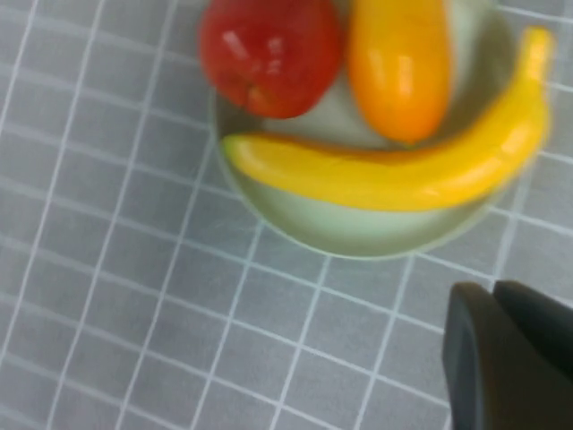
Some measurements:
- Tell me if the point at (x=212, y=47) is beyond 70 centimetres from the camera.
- No.
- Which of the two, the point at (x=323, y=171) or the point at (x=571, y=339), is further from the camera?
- The point at (x=323, y=171).
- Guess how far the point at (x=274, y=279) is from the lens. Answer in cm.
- ~35.7 centimetres.
